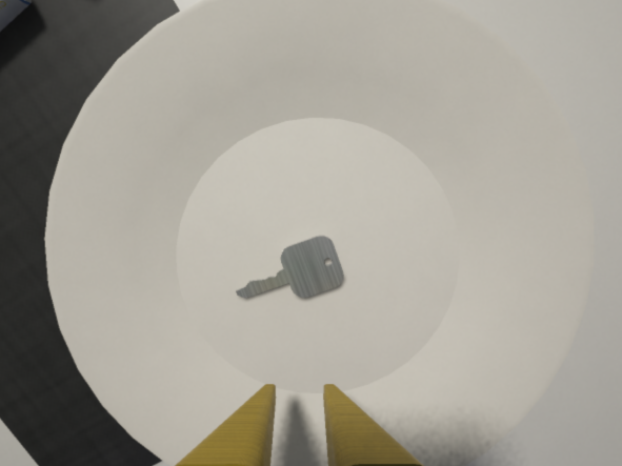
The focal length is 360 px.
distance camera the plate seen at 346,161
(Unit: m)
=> 0.172
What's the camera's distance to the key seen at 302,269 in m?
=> 0.177
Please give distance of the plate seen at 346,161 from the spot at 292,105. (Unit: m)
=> 0.036
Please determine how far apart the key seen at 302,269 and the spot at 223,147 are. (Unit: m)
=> 0.069
